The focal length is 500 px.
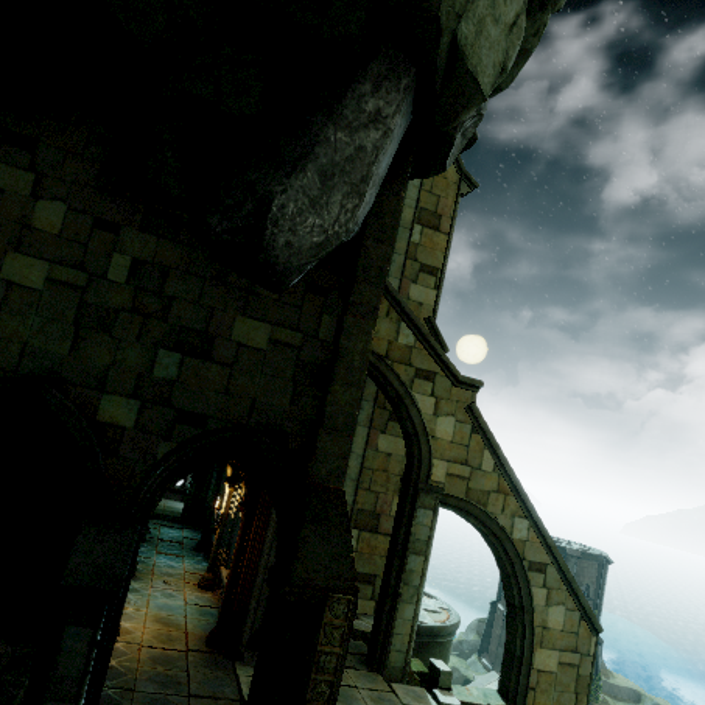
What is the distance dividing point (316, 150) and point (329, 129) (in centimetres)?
34

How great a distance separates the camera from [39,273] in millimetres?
6642

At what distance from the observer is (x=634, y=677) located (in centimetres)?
7719

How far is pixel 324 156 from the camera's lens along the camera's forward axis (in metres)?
7.15

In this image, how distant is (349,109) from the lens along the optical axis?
7.21 metres

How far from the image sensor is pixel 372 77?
730 cm

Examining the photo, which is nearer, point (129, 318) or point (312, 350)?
point (129, 318)

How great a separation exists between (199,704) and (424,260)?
47.7ft

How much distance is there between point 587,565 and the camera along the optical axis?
1437 inches

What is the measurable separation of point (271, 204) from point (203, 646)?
9747mm

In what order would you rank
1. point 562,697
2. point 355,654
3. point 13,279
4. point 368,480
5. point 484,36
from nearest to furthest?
1. point 13,279
2. point 484,36
3. point 355,654
4. point 562,697
5. point 368,480

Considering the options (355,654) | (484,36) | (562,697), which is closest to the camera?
(484,36)

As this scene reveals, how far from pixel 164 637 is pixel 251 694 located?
191 inches

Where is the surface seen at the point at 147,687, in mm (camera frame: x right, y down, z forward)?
(-3801, 6198, 8647)

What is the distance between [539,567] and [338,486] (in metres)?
8.55

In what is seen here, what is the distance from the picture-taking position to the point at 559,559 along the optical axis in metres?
13.5

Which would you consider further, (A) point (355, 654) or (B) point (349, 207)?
(A) point (355, 654)

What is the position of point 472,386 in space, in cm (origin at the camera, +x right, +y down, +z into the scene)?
(306, 91, 1320)

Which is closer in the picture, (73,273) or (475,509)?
(73,273)

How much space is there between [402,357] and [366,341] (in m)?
4.80

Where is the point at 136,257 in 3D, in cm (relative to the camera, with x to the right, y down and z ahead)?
(-317, -138, 710)

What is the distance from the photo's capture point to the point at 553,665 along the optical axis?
43.4 ft

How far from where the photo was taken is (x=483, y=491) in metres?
13.1
